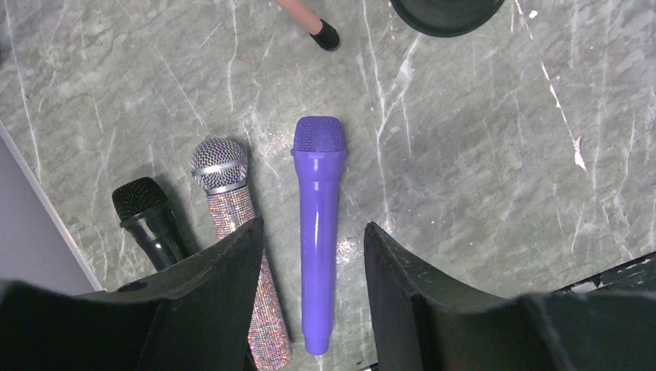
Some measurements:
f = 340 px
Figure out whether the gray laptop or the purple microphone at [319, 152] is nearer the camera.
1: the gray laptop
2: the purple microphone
2
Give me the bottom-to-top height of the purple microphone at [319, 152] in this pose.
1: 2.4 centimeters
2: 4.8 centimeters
2
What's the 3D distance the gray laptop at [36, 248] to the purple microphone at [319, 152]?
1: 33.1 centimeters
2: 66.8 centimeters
1
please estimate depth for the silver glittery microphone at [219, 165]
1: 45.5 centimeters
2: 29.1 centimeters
2
